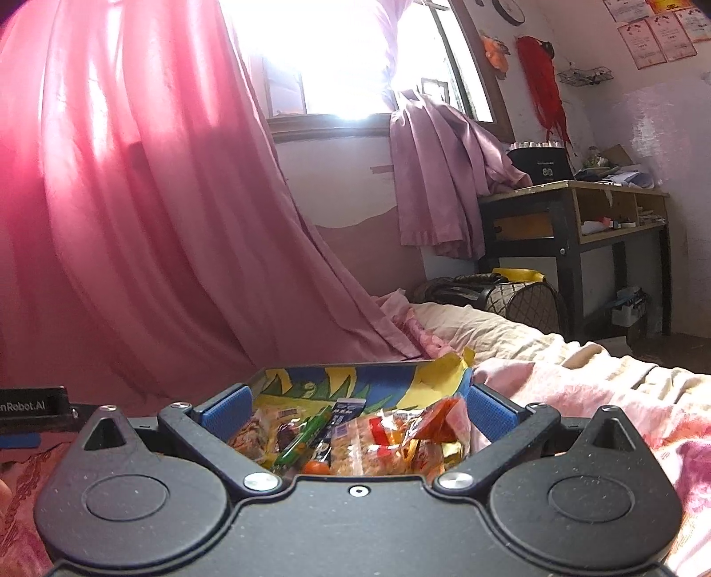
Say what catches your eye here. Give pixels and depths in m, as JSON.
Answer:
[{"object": "crinkly snack packets", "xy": [378, 444], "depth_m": 0.315}]

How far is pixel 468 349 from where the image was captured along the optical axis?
0.446 metres

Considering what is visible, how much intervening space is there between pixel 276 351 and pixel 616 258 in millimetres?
1746

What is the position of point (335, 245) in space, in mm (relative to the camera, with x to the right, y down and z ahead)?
(-59, -153, 829)

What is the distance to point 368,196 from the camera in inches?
33.62

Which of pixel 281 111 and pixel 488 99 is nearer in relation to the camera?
pixel 281 111

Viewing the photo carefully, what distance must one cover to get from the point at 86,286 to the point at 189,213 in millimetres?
267

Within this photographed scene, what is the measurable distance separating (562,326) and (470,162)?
505 millimetres

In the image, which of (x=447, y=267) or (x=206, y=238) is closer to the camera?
(x=206, y=238)

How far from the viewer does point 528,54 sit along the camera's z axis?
40.01 inches

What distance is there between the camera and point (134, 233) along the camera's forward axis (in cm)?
57.8

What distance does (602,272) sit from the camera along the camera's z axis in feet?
4.414

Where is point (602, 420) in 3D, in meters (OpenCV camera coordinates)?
(0.067, 0.032, 0.069)

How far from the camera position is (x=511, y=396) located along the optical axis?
385 millimetres

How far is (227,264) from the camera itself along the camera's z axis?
666 mm

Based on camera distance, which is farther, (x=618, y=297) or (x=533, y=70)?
(x=618, y=297)

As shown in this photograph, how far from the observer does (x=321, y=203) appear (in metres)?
0.806

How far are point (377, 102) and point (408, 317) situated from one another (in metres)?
0.694
